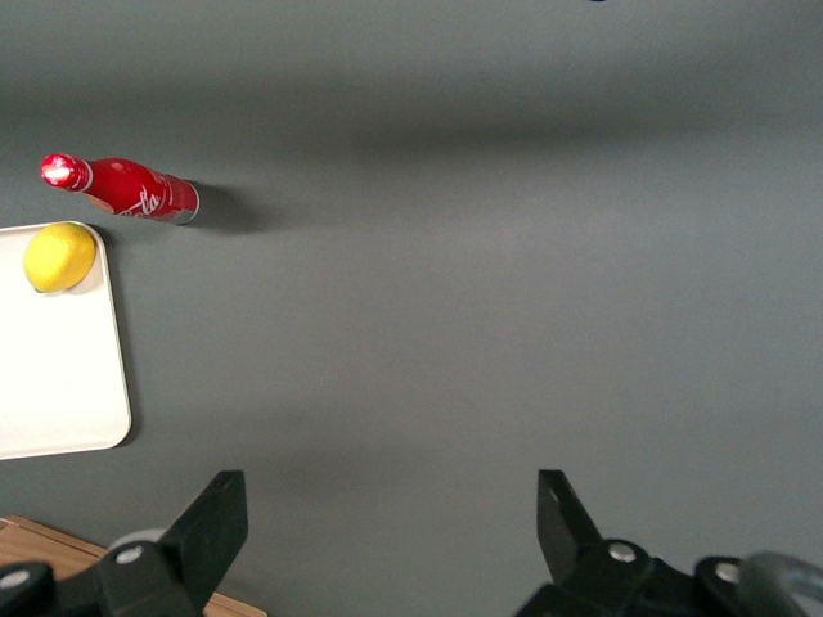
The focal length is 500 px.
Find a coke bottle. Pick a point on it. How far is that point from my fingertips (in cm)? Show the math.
Where the fingertips would meet: at (386, 479), depth ≈ 15.5 cm
Coke bottle: at (118, 185), depth ≈ 44.0 cm
Forward = object depth - fingertip depth = 44.0 - 15.5 = 28.5 cm
Right of the fingertips ≈ -25.8 cm
Down from the fingertips ≈ -16.4 cm
Total distance = sqrt(forward^2 + right^2 + down^2) = sqrt(28.5^2 + (-25.8)^2 + (-16.4)^2) = 41.8 cm
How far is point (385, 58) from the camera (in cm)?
55.4
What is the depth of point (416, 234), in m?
0.57
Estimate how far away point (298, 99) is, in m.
0.56
